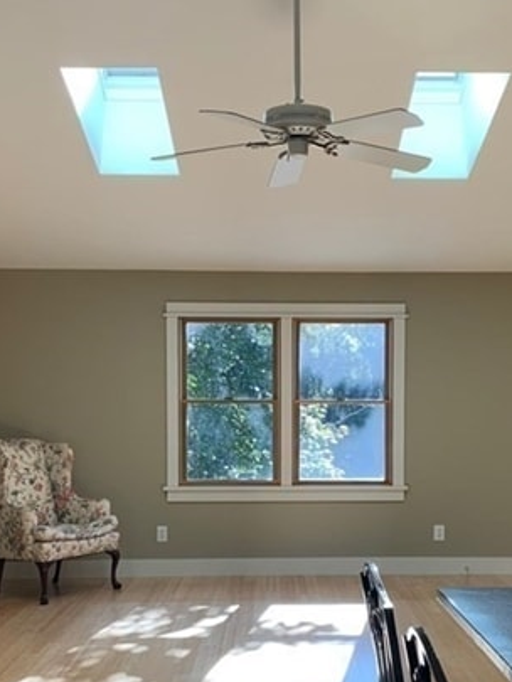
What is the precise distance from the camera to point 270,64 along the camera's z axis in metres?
4.86

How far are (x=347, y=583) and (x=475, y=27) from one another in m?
4.07

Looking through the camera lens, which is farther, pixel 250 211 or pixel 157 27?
pixel 250 211

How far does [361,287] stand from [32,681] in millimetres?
4050

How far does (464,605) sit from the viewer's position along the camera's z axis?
2.06m

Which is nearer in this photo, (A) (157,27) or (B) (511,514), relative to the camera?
(A) (157,27)

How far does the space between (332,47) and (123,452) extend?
370 centimetres

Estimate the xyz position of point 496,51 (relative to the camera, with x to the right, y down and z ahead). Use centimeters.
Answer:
(130, -155, 471)

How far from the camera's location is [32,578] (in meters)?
6.91

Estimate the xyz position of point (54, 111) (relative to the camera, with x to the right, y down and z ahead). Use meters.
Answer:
(-1.18, -1.34, 5.34)

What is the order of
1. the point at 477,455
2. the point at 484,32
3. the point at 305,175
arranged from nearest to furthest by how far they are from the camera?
the point at 484,32 → the point at 305,175 → the point at 477,455

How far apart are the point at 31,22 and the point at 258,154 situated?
1.55 m

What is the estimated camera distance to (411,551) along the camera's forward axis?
6917 millimetres

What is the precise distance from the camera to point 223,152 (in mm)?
5579

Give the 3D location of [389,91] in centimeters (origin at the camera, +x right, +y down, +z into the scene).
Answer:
(77, -141, 503)

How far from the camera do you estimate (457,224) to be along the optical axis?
638 cm

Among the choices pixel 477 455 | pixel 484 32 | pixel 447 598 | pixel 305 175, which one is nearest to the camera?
pixel 447 598

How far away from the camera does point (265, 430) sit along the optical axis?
7.14m

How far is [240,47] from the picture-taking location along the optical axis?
15.6 ft

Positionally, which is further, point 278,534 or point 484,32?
point 278,534

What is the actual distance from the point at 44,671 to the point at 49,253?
3446mm

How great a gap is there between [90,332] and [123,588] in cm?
208

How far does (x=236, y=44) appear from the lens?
15.5 feet
